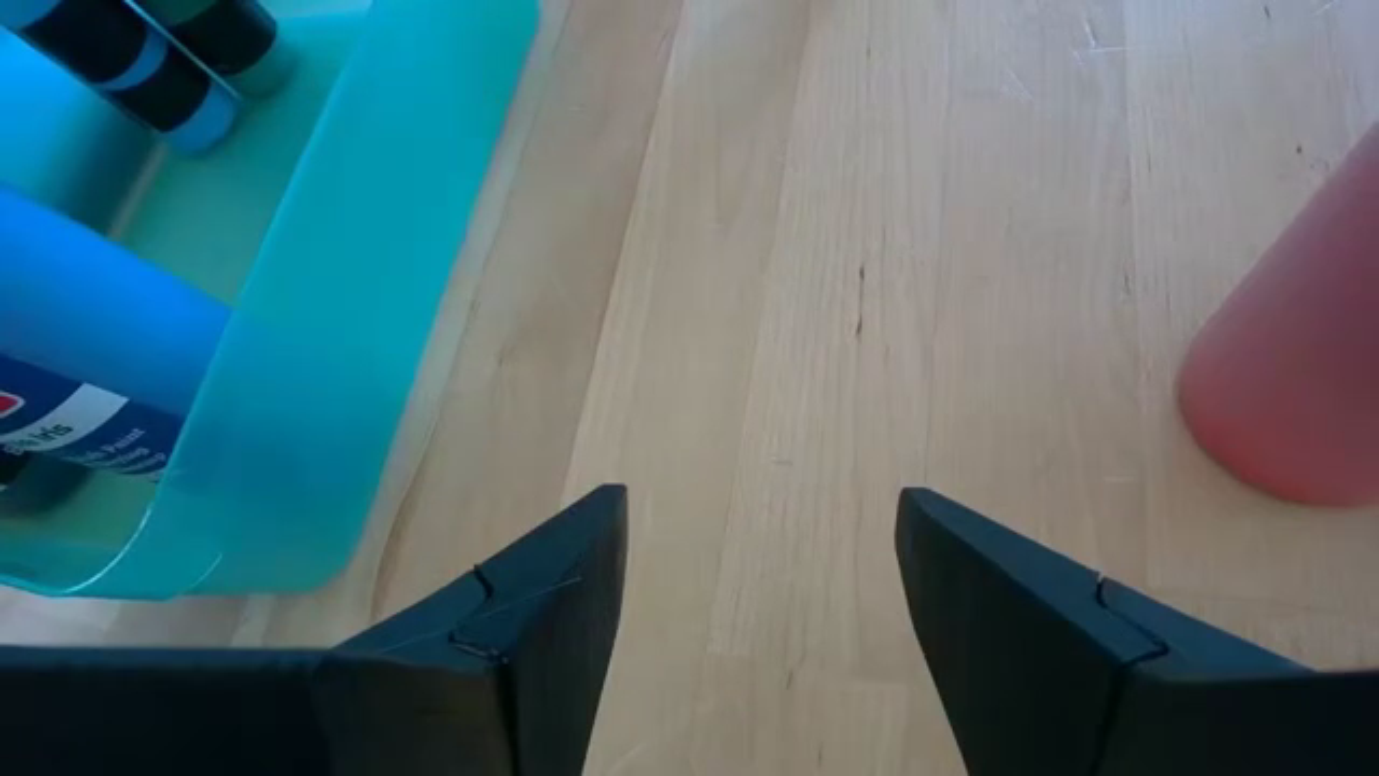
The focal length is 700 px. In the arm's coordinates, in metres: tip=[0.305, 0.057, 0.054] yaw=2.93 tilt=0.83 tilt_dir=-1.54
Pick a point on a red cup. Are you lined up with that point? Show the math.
Red cup: at (1291, 376)
Where the gripper would land if lowered vertically: (806, 587)
Offset right in the image ≈ 0.092 m
Offset up in the image ≈ 0.025 m
Image right, in the arm's axes = (cos(yaw), sin(yaw)) = (cos(2.93), sin(2.93)) = (-0.978, 0.210)
Image up, in the arm's axes = (-sin(yaw), cos(yaw)) = (-0.210, -0.978)
Move = offset right × image right + offset up × image up = 0.092 × (-0.978, 0.210) + 0.025 × (-0.210, -0.978) = (-0.095, -0.005) m
Goal = tip + move = (0.305, 0.057) + (-0.095, -0.005) = (0.210, 0.052) m
Distance to move = √((-0.095)² + (-0.005)²) = 0.095 m
Lined up (within 0.02 m)? 0.095 ≥ 0.02, so no
